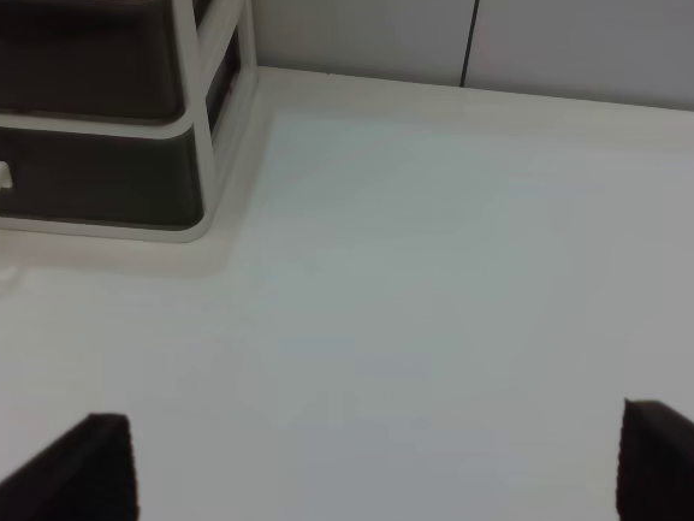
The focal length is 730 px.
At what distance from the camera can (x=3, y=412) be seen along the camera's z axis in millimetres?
413

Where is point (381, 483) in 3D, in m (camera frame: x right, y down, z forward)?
(0.019, 0.119, 0.395)

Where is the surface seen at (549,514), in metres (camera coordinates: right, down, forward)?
(0.107, 0.134, 0.389)

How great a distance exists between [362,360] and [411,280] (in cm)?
7.2

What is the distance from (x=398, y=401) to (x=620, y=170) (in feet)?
0.92

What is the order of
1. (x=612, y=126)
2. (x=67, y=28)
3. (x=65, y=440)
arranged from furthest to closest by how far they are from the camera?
(x=612, y=126)
(x=67, y=28)
(x=65, y=440)

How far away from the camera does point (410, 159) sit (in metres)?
0.57

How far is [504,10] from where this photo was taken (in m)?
0.58

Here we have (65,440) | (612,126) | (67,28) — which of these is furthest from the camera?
(612,126)

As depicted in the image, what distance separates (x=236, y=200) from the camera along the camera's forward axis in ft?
1.73

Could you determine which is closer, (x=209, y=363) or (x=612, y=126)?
(x=209, y=363)

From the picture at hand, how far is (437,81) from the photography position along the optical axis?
63.7cm

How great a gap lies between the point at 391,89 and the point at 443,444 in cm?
32.8

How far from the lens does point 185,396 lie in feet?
1.39

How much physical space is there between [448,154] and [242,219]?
0.17 m

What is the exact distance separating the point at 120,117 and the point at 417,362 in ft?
0.74

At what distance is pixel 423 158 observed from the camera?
0.57 meters

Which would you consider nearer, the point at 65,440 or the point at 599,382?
the point at 65,440

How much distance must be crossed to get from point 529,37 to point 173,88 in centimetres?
31.9

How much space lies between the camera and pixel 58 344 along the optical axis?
0.44 metres

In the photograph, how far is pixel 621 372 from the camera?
1.479 feet

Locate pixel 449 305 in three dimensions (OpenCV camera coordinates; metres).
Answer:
(0.067, 0.029, 0.477)
